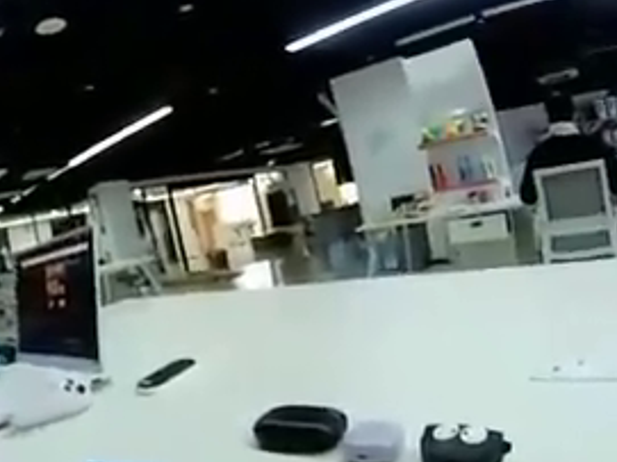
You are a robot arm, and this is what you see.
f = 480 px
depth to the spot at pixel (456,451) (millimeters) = 321
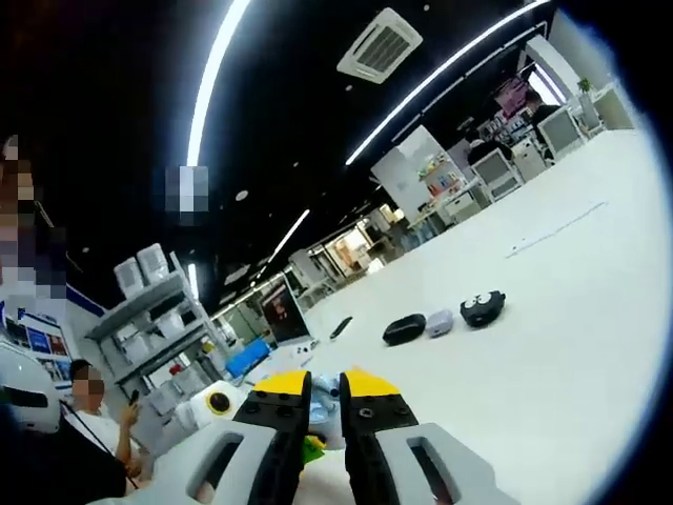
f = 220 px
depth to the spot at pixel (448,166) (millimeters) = 3063
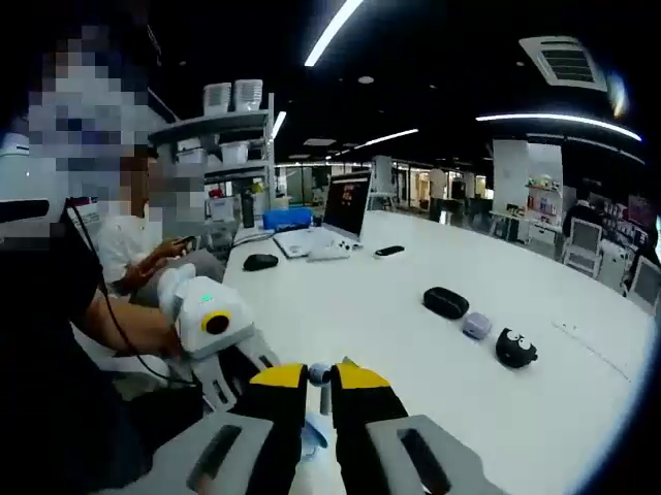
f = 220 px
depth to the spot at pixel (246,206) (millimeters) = 1252
